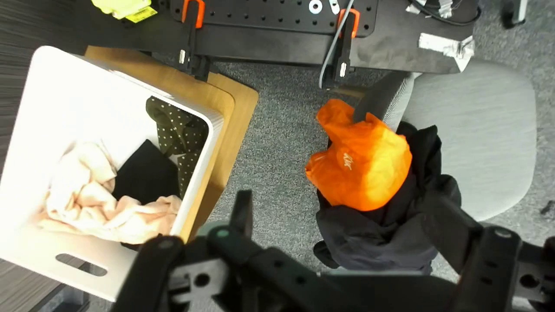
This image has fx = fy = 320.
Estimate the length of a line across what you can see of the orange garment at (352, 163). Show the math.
Actual size ≈ 18.3 cm
Opposite edges: (334, 205), (374, 116)
Size in the image = √((374 - 334)² + (205 - 116)²) = 98 px
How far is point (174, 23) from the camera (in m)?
0.475
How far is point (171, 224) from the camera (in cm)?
60.6
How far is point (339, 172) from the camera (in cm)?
60.2
